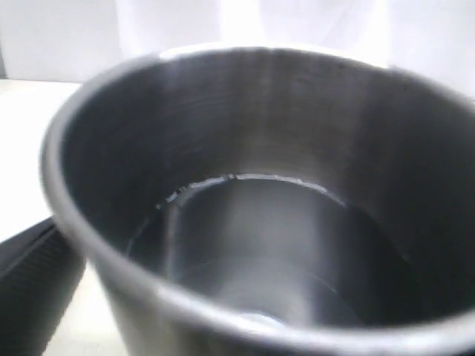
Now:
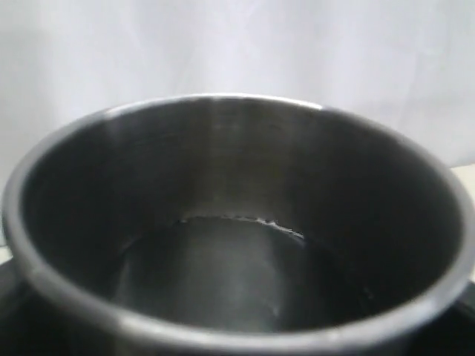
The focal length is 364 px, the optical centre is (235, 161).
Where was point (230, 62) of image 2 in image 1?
out of view
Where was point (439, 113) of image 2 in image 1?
out of view
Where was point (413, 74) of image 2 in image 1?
out of view
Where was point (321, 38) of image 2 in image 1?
out of view
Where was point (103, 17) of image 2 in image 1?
out of view
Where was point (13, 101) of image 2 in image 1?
out of view
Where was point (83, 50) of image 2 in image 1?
out of view
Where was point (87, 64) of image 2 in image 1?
out of view
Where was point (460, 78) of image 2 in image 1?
out of view
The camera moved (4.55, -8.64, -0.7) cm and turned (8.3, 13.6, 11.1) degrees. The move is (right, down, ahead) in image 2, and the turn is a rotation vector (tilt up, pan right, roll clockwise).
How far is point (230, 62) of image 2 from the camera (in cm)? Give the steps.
Same point in image 1: out of view, so can't triangulate
Estimated depth ≈ 39.3 cm
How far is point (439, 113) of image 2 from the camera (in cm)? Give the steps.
Same point in image 1: out of view, so can't triangulate
Estimated depth ≈ 52.1 cm
